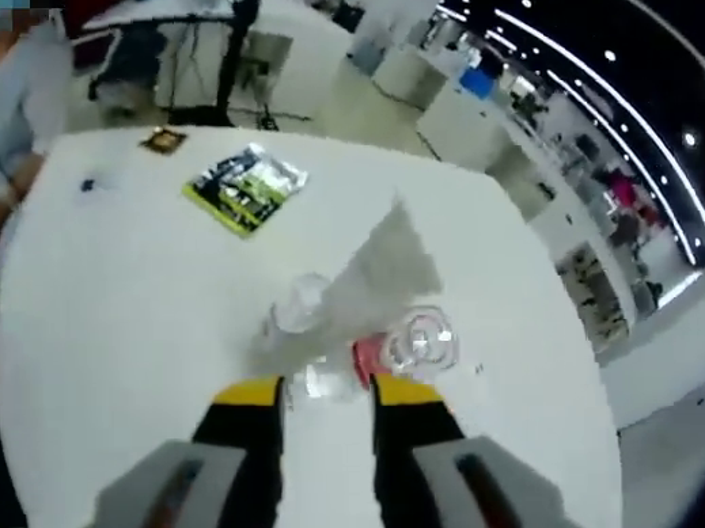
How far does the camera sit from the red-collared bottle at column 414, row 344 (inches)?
5.8
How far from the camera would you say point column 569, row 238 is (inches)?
62.6
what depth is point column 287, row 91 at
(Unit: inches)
66.1
